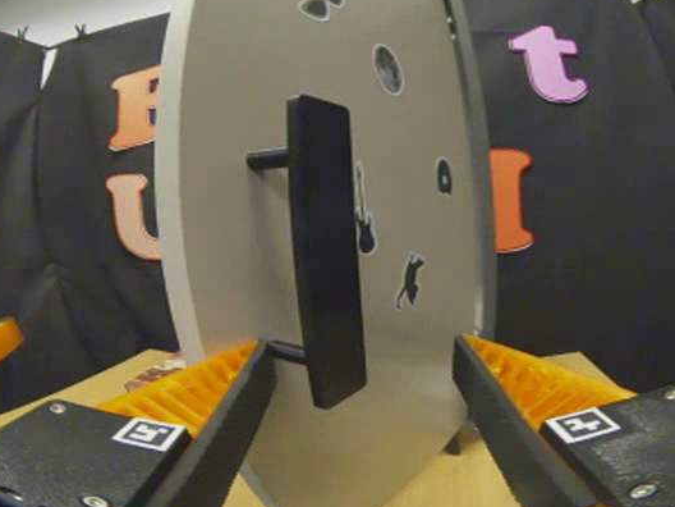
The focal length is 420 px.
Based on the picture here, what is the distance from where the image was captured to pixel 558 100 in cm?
90.8

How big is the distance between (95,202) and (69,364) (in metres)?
0.590

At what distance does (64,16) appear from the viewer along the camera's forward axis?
148.7 cm

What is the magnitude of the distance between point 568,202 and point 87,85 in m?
1.479

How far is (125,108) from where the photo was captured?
3.270 ft

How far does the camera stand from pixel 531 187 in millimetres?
958

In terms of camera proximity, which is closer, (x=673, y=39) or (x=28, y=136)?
(x=673, y=39)

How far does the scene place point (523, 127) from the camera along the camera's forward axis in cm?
94.2

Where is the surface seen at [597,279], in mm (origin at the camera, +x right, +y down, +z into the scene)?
(695, 110, 939)

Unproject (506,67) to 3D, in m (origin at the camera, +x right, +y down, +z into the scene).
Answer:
(0.467, -0.561, 0.930)

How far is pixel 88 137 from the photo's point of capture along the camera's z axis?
102.6cm

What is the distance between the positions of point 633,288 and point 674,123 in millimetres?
552

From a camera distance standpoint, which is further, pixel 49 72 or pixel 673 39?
pixel 49 72

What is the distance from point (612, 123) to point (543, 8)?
447mm

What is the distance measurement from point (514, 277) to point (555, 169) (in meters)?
0.339

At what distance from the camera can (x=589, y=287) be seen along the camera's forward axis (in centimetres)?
94.7

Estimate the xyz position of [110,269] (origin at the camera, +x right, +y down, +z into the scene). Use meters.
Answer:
(-0.686, 0.082, 1.103)

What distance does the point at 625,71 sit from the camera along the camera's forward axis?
0.836 metres

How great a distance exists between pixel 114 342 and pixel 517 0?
1737mm

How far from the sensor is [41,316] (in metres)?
0.993

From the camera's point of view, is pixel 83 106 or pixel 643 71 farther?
pixel 83 106
